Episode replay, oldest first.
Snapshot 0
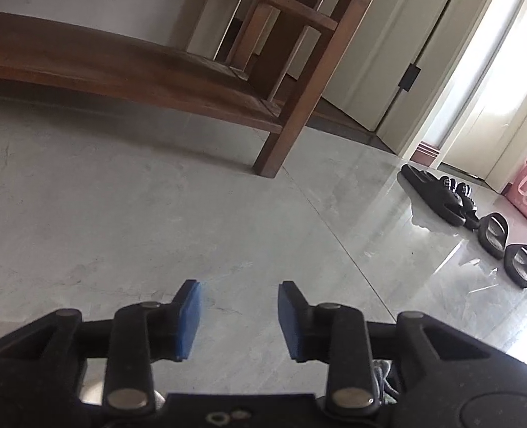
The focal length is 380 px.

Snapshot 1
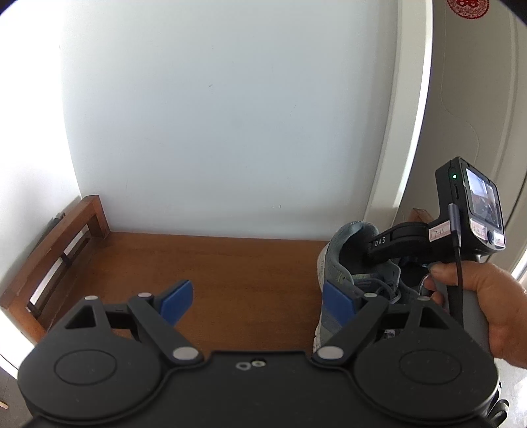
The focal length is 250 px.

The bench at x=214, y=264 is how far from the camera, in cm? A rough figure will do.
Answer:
Around 41 cm.
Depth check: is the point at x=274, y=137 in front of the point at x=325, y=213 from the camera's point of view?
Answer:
Yes.
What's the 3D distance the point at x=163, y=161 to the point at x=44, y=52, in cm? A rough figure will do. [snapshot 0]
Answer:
Estimated: 24 cm.
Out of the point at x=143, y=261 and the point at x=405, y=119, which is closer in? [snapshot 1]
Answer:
The point at x=405, y=119 is in front.
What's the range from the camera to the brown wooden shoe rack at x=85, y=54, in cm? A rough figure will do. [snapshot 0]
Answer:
48 cm from the camera.
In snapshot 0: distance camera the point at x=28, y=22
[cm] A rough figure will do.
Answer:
The depth is 50 cm.
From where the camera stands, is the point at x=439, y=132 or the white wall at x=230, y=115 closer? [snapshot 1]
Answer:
That would be the white wall at x=230, y=115.
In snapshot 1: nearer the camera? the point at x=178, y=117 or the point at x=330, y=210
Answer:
The point at x=178, y=117, it seems.
